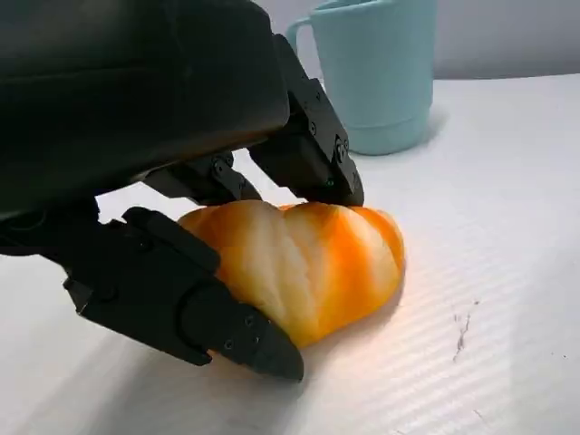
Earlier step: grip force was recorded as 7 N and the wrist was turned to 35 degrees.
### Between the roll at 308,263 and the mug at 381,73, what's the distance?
Around 14.7 centimeters.

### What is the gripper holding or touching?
A bread roll.

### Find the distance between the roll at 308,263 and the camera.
Estimated at 12.3 centimeters.

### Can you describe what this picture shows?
Black robotic fingers are around an orange and cream bread roll on a white surface, with a light blue-green mug behind it.

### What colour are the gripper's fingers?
The gripper's fingers are black.

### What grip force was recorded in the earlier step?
The recorded grip force was 7 N.

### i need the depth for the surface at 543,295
Looks like 13.3 centimeters.

